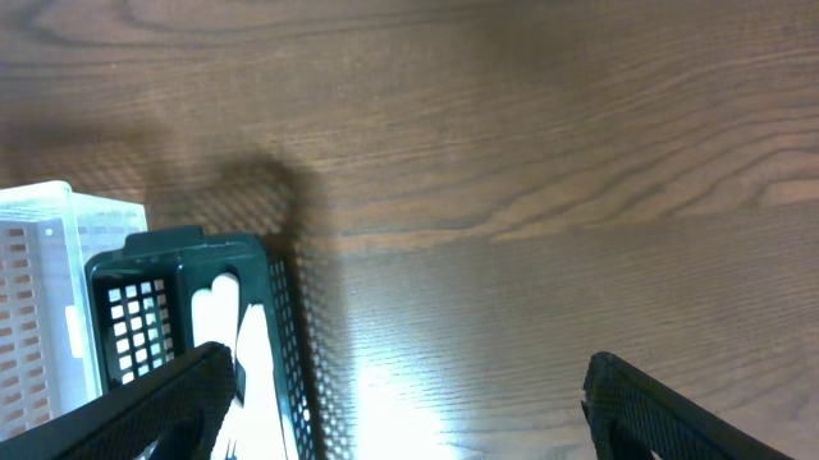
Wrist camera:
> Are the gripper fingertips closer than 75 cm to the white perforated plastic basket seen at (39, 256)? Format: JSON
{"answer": true}
